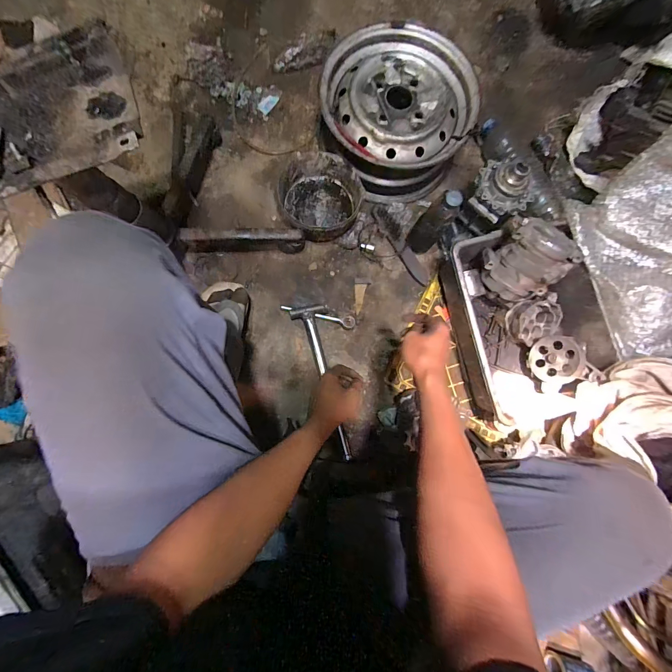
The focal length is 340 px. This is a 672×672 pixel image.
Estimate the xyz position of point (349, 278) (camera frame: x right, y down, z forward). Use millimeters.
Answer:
(32, -142, 838)

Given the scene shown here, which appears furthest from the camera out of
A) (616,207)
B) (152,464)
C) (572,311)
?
(572,311)

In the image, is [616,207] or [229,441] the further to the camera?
[616,207]

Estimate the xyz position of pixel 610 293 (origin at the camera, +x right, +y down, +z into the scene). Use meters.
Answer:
(0.567, -0.087, 0.703)

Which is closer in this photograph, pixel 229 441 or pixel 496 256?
pixel 229 441

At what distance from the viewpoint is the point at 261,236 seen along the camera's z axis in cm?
75.8

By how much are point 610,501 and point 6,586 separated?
0.801 metres

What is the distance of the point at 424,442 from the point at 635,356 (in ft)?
1.938

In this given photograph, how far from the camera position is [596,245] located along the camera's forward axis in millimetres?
712

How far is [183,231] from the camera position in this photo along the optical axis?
2.438ft

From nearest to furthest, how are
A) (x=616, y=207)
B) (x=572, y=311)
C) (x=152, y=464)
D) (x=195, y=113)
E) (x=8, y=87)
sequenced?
1. (x=152, y=464)
2. (x=8, y=87)
3. (x=616, y=207)
4. (x=572, y=311)
5. (x=195, y=113)

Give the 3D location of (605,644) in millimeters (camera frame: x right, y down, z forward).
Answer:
(573, 656, 723)

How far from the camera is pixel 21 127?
1.382 feet

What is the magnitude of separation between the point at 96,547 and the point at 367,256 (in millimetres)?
732

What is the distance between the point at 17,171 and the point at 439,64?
32.61 inches

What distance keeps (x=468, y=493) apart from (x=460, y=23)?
45.64 inches

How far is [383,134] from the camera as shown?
72.6 centimetres

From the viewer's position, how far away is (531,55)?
2.893 feet

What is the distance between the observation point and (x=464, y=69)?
0.749 metres

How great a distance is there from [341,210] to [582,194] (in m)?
0.604

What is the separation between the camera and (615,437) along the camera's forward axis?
637 mm

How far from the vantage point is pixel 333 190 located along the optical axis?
0.863 m

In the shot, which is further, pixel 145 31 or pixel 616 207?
pixel 145 31
